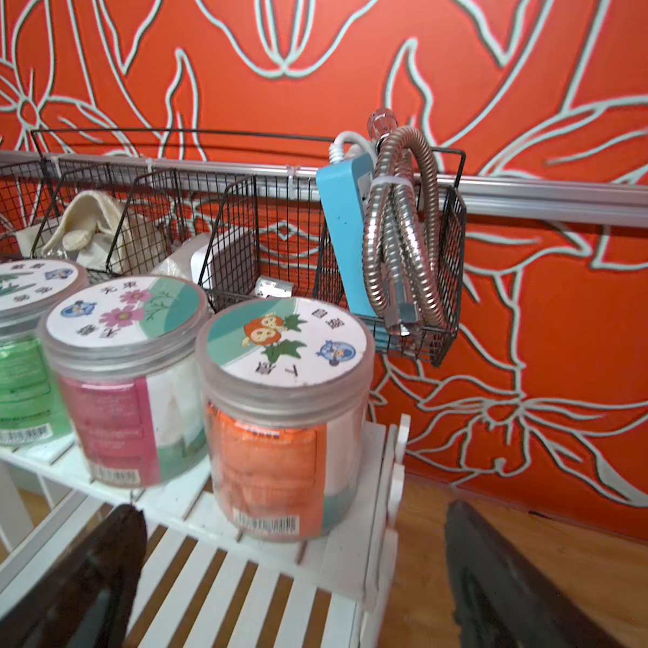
How far is the pink jar near (126, 404) from where the fingertips are?
I estimate 11.4cm.
How far past the fingertips, in the pointing direction, is the seed container near (284, 420)?
4.8cm ahead.
Tell me how far into the scene the green jar near (3, 364) sits, measured from the camera.
Close to 20.1cm.
Is the green jar near (3, 364) leftward or rightward of the gripper?
The green jar near (3, 364)? left.
How far do I shift left or right to line up with the seed container near (284, 420)?
Best guess: 0.4cm left.
